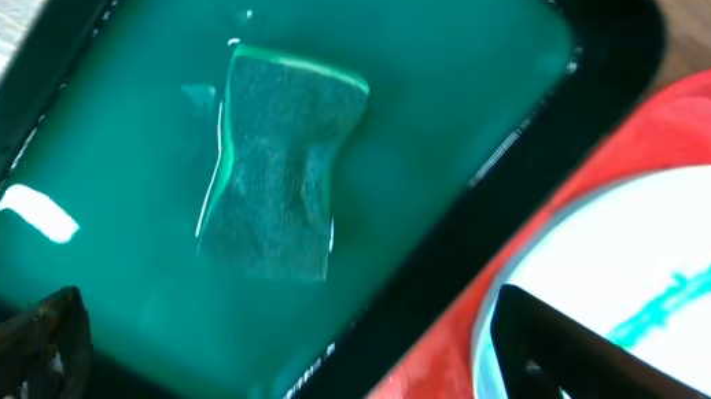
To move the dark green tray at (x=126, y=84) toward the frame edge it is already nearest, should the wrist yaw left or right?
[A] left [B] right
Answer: B
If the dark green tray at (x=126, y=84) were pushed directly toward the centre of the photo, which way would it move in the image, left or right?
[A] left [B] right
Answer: B
